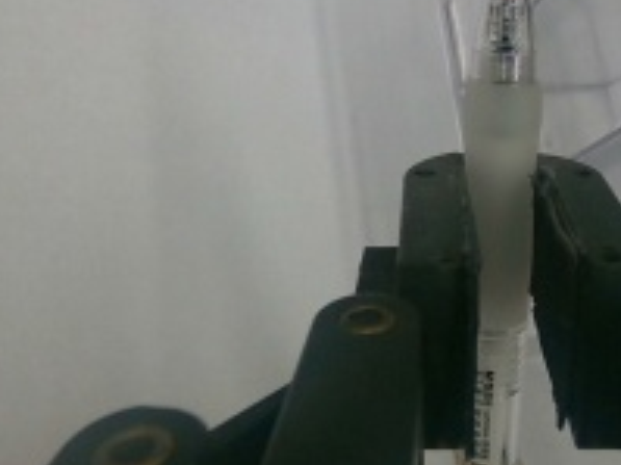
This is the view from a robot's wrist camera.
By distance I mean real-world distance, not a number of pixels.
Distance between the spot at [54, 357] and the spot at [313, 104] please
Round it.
Roughly 9 cm in a straight line.

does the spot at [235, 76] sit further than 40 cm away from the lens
no

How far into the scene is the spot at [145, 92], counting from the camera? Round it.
Its depth is about 20 cm.

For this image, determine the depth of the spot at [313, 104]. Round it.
The depth is 20 cm.

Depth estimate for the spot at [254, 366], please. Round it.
Its depth is about 19 cm.

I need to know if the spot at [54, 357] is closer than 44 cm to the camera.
yes

